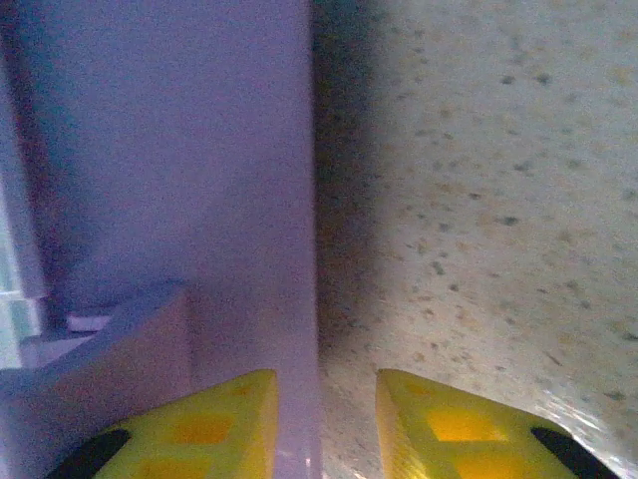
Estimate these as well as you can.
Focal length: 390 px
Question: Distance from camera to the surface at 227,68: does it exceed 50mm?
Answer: Yes

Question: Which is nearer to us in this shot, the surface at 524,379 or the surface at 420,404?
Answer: surface at 420,404

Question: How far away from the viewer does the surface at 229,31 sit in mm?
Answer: 99

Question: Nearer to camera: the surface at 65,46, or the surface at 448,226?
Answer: surface at 65,46

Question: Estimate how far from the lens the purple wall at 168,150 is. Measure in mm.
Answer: 96

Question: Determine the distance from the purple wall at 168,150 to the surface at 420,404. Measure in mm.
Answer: 80

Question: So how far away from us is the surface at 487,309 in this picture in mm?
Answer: 100

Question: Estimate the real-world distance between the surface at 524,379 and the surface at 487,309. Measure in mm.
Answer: 18

